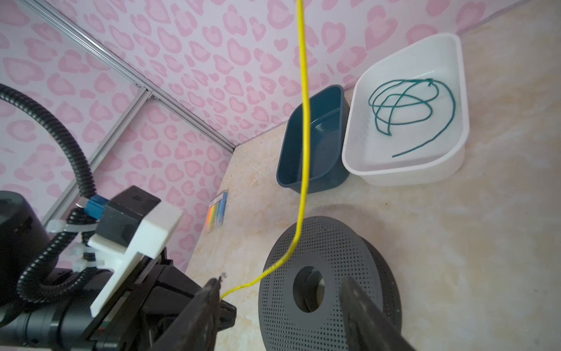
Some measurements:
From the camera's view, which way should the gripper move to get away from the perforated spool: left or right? left
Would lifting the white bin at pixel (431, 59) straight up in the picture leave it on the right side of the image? yes
